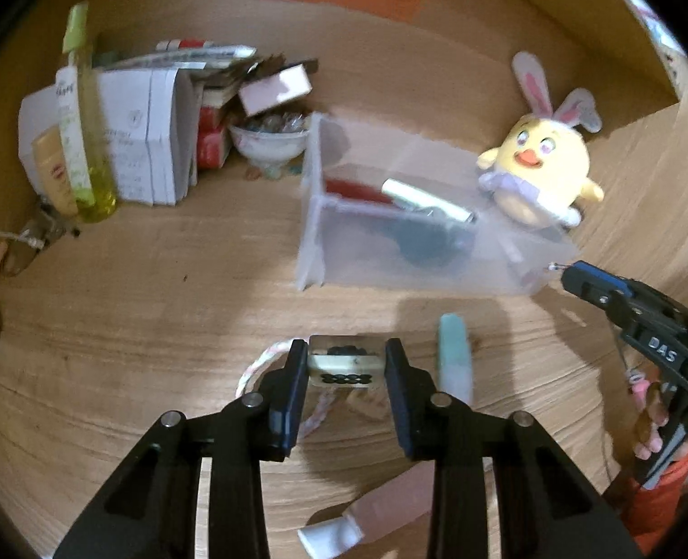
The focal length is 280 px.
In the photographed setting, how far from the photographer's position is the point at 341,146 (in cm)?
26.8

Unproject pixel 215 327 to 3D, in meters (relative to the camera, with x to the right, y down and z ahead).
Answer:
(-0.082, 0.031, 0.162)

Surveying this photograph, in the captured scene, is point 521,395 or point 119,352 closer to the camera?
point 119,352

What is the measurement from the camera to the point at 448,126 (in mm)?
360

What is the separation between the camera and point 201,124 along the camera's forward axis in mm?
217

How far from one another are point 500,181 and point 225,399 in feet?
1.25

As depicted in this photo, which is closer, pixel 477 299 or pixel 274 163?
pixel 477 299

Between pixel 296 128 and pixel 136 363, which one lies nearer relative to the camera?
pixel 136 363

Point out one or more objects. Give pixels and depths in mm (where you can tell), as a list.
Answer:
- yellow spray bottle [82,120]
- white cap [330,539]
- mint tube [456,360]: 169 mm
- bowl [268,141]: 250 mm

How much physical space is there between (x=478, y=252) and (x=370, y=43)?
296mm

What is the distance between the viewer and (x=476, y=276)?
0.21 m

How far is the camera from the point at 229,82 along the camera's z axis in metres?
0.20

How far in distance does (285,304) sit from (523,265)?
200 millimetres

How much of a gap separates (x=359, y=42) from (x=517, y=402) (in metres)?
0.42

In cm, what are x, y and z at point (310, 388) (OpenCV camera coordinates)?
(-2.0, 6.3, 15.2)

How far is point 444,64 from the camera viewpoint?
0.28 m

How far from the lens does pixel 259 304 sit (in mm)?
182

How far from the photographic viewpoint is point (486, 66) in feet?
0.91
